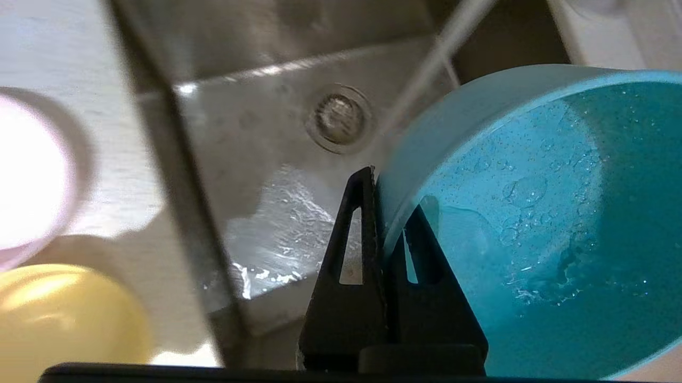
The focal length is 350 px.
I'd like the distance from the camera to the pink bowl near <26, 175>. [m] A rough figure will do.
about 0.26 metres
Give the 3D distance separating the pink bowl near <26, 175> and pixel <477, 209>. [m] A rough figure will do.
about 0.32 metres
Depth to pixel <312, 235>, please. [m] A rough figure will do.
about 0.54 metres
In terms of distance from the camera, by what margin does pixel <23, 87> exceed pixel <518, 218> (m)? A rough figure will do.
about 0.11 metres
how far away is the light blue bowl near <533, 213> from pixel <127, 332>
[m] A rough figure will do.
about 0.28 metres
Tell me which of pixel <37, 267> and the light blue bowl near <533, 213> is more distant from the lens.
pixel <37, 267>
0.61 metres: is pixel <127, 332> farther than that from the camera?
no
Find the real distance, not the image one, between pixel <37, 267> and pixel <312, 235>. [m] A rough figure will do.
about 0.35 metres
